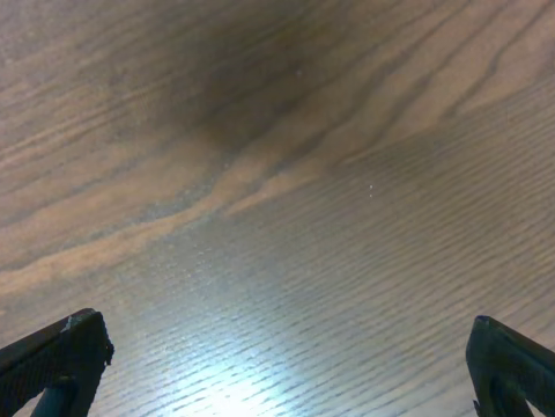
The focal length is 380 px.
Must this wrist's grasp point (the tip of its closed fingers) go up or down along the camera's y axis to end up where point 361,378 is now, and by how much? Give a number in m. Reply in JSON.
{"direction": "down", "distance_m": 0.066}

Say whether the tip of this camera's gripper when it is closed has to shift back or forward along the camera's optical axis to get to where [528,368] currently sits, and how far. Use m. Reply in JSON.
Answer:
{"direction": "back", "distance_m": 0.024}

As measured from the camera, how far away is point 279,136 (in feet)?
0.729

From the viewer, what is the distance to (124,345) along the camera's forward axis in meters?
0.219

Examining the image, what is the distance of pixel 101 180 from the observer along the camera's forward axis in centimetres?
22.0

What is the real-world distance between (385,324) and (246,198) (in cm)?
11.1

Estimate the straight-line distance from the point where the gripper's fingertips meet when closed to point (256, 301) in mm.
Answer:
128

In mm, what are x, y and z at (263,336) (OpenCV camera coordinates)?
(-8, 75, 220)

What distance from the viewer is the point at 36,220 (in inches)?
8.62

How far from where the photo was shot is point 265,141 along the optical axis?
8.74 inches

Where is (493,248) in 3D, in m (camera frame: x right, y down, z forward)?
(0.131, 0.024, 0.224)

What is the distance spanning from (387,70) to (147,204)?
16.4 cm

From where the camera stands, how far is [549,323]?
224 mm

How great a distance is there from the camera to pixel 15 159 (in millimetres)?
219

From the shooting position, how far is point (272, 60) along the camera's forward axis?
0.223 metres

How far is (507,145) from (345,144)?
10.0cm

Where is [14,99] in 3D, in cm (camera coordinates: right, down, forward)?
(-15.4, -6.4, 22.0)

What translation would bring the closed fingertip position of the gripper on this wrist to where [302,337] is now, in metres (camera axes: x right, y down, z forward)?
(0.014, 0.041, 0.126)

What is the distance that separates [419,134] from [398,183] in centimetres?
3.2

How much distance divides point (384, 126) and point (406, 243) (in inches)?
2.80

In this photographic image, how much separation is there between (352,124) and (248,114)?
0.062 metres

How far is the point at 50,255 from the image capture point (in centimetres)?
21.9
